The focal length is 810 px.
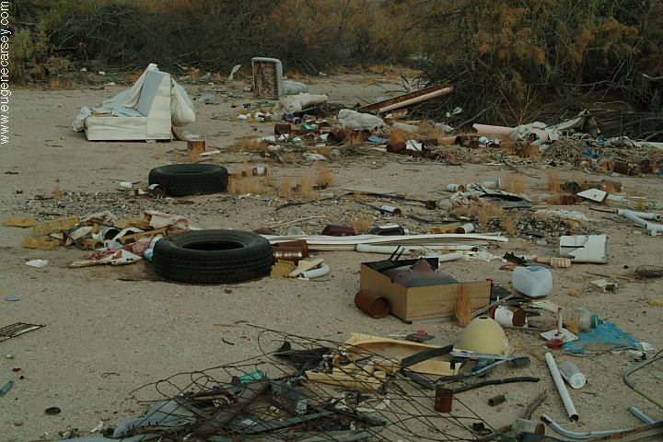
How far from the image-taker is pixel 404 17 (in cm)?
1866

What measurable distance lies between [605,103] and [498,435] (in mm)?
13898

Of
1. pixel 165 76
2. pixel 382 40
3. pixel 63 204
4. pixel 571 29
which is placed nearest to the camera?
pixel 63 204

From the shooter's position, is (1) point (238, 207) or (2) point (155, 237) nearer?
(2) point (155, 237)

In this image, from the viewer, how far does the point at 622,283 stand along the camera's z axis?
21.7 ft

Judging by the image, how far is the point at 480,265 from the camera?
7.02 metres

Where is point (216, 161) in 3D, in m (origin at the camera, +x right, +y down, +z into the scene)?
(-1.69, -0.88, 11.91)

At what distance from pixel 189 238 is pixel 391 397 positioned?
9.86 ft

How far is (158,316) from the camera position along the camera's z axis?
5445mm

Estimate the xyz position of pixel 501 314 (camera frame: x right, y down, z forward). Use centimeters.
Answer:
(116, 64, 550)

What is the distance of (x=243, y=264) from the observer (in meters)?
6.27

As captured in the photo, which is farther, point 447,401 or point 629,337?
point 629,337

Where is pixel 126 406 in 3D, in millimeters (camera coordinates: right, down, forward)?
(-1042, 943, 4098)

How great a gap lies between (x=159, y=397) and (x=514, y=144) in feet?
35.4

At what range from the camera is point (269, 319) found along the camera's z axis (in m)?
5.48

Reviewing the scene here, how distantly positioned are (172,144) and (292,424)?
10.1 m

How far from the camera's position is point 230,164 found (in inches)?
462

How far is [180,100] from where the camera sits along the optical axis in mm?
13359

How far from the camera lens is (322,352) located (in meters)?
4.77

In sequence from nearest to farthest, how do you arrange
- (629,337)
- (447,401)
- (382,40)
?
(447,401), (629,337), (382,40)

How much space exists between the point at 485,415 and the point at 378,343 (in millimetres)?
938

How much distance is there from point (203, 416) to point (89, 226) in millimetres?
4158

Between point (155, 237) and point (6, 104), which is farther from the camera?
point (6, 104)
